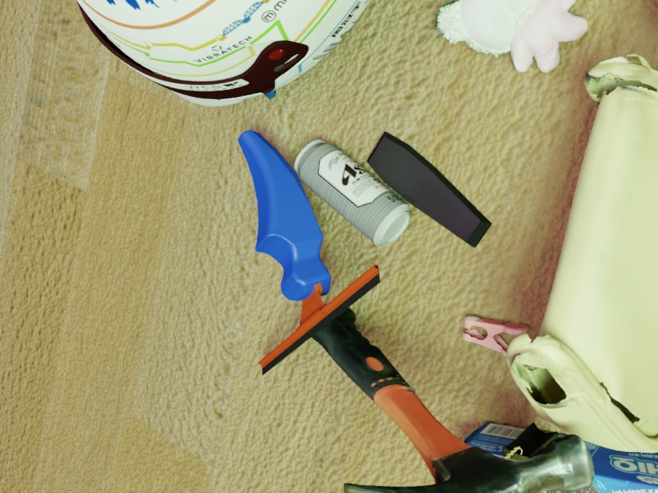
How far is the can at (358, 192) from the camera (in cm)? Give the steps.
Endpoints: (303, 148), (402, 233)
True size ≈ 11.3 cm
Apparent size = √((402 − 303)² + (233 − 148)²) = 130 px
Focal length ≈ 790 px
Depth = focal length × true size ÷ apparent size = 790 × 11.3 ÷ 130 = 68.7 cm
